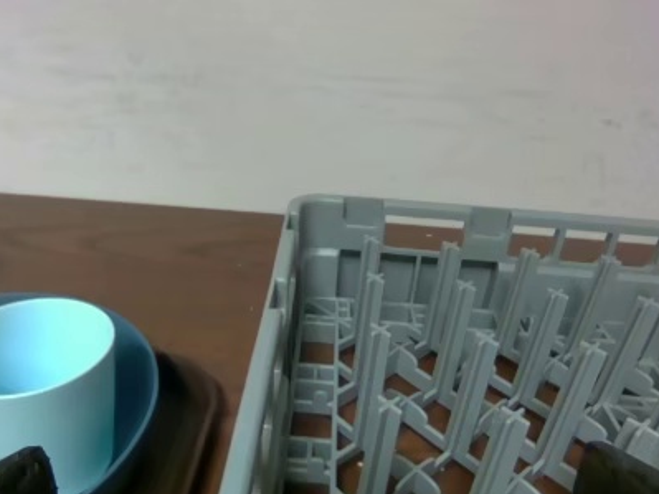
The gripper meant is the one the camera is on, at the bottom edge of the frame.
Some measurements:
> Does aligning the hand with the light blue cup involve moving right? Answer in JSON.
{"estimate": false}
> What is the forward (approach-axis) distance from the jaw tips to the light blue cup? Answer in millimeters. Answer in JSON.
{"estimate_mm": 166}
